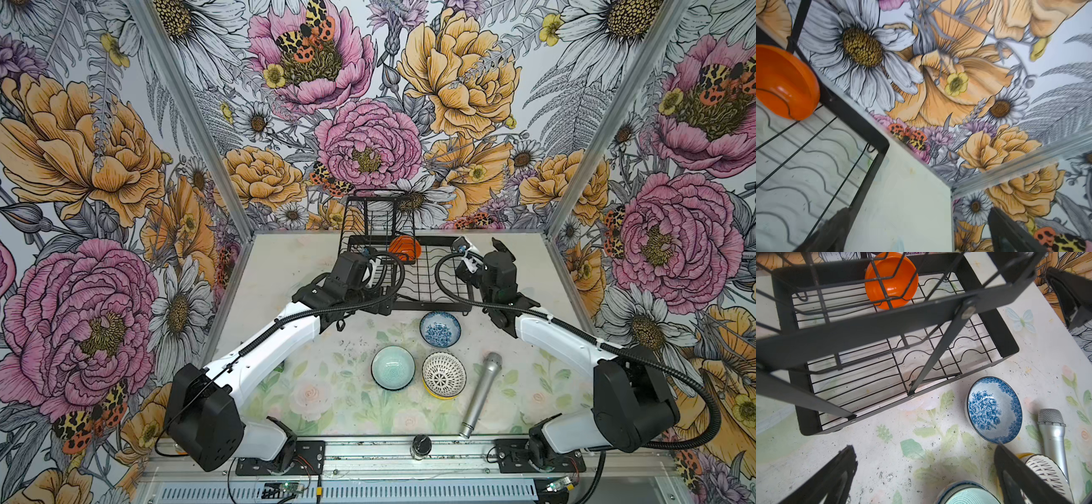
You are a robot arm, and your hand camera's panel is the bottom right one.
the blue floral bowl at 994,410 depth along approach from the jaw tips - 186 millimeters.
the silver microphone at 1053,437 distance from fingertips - 357 millimeters.
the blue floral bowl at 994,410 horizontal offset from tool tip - Right by 158 millimeters.
